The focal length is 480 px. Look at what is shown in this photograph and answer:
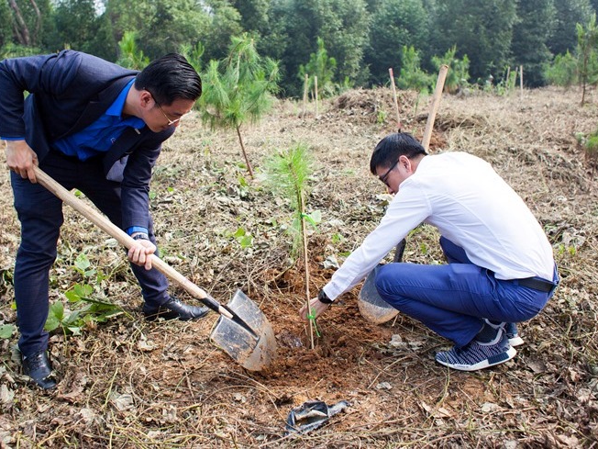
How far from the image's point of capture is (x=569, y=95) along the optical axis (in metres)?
16.3

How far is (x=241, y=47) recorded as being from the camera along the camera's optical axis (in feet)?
17.9

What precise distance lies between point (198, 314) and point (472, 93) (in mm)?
16686

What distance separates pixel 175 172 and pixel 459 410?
421 centimetres

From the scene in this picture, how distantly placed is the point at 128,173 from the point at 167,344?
963 millimetres

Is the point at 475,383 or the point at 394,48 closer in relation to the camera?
the point at 475,383

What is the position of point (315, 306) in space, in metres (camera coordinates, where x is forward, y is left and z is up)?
(2.39, -0.08, -0.40)

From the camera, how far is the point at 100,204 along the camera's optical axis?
2.59 metres

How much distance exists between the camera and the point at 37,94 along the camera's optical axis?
2160mm

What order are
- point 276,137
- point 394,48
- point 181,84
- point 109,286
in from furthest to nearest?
point 394,48
point 276,137
point 109,286
point 181,84

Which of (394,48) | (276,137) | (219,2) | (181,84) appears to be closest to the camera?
(181,84)

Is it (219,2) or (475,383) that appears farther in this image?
(219,2)

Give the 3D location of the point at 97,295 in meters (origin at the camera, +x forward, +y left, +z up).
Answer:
(3.04, 1.30, -0.46)

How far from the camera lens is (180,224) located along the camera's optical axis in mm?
4145

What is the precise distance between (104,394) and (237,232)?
1691 millimetres

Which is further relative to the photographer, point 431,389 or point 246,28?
point 246,28

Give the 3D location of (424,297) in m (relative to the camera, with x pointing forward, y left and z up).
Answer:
(2.38, -0.61, -0.36)

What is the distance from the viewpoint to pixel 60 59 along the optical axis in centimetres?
210

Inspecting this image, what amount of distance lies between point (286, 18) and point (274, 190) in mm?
28971

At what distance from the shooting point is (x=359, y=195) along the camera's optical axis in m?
4.87

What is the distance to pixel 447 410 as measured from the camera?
7.16ft

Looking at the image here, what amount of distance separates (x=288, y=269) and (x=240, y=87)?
9.31 feet

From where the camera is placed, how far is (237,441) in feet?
6.68
